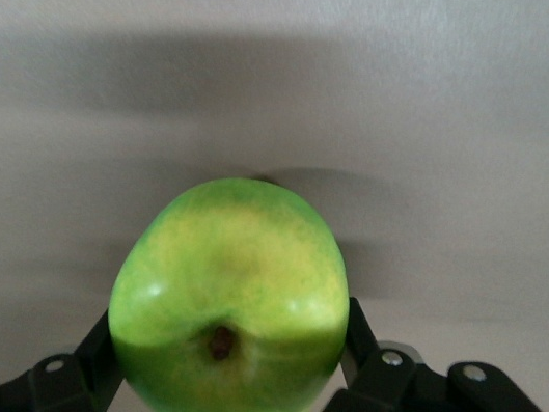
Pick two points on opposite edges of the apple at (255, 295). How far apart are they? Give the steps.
Physical size ≈ 7.3 cm
Edge pixels: (111, 295), (348, 295)
Size in the image = 348 - 111 = 237 px
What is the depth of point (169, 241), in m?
0.117
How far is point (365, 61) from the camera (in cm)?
14.8
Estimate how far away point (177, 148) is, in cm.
16.4
